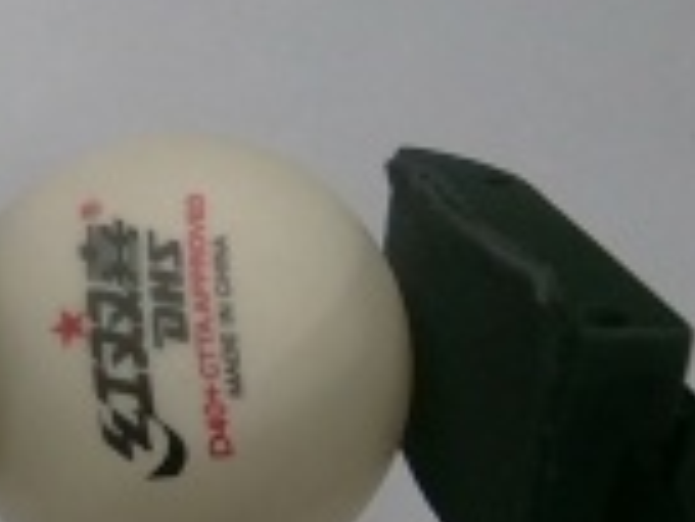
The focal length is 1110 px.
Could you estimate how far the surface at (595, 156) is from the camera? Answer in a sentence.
That's 236 millimeters.
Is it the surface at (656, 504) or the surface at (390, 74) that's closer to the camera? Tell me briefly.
The surface at (656, 504), I think.
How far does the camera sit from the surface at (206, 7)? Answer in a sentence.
That's 220 millimeters.
